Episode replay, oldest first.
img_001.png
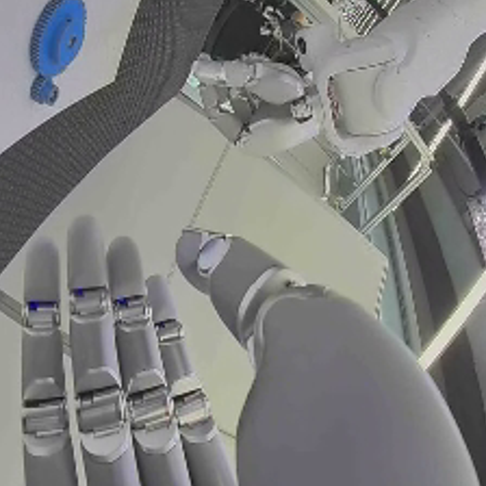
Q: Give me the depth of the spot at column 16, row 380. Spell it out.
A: seventy-nine centimetres
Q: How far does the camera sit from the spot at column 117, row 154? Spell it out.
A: one hundred twenty-three centimetres
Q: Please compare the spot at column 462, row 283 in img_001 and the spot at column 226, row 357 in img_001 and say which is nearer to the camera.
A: the spot at column 226, row 357 in img_001
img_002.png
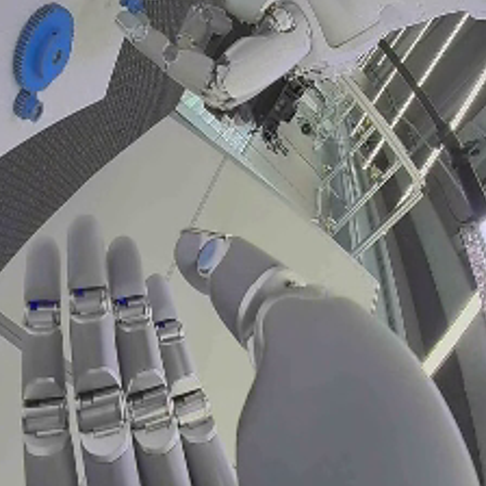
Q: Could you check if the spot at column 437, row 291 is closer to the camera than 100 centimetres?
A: no
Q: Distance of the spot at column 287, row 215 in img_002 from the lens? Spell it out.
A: one hundred thirty-two centimetres
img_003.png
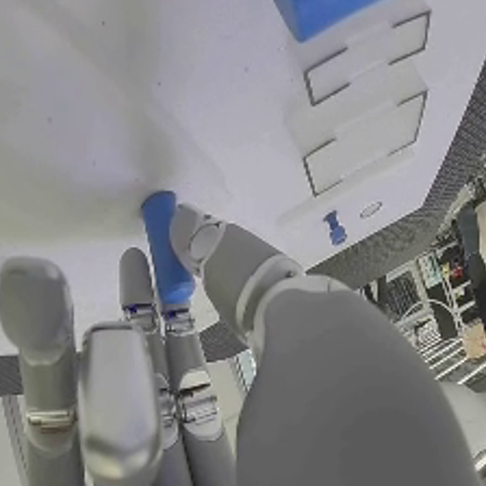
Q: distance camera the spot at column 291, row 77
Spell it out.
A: twelve centimetres
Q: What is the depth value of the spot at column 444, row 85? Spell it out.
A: fifteen centimetres
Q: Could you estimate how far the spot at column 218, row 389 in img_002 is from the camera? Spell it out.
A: one hundred eight centimetres
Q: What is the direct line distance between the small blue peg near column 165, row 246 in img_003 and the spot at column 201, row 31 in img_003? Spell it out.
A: seven centimetres
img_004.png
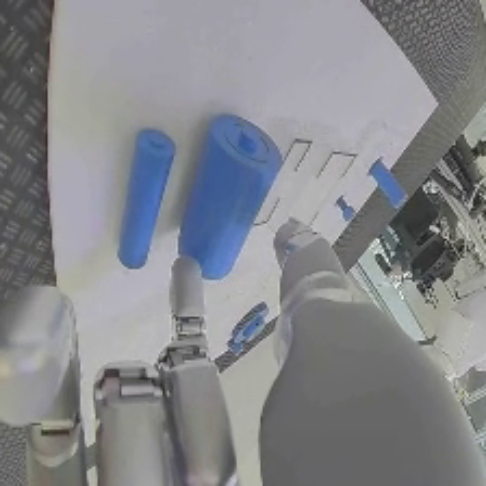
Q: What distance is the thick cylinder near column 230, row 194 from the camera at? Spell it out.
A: twelve centimetres
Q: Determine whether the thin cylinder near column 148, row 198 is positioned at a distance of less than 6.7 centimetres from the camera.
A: no
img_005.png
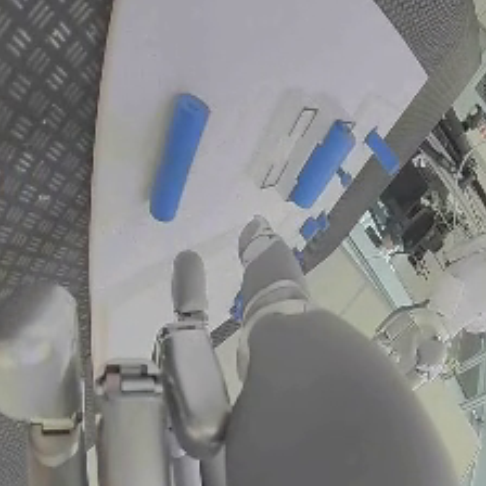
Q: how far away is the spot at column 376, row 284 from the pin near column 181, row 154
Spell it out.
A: one hundred fifty-three centimetres
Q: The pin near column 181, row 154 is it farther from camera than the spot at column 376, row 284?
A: no
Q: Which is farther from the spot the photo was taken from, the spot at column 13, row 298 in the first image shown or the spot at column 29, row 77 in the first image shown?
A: the spot at column 13, row 298 in the first image shown
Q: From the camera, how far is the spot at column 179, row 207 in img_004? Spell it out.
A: fifteen centimetres
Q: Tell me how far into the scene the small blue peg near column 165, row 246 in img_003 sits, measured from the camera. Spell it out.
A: twelve centimetres
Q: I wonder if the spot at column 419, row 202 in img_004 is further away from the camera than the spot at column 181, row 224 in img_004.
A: yes
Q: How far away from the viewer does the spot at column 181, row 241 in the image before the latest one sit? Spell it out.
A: fourteen centimetres
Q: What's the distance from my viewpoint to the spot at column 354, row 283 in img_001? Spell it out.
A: one hundred twenty-nine centimetres
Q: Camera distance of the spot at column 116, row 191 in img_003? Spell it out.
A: thirteen centimetres
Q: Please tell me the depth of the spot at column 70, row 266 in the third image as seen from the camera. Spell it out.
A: fifteen centimetres
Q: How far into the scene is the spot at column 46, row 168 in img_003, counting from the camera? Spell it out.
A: ten centimetres
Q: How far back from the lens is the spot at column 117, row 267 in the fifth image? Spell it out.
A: sixteen centimetres
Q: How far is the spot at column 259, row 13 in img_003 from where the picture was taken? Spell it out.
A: nine centimetres
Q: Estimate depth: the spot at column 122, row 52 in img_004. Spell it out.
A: eight centimetres
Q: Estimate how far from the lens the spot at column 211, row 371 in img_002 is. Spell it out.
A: one hundred ten centimetres
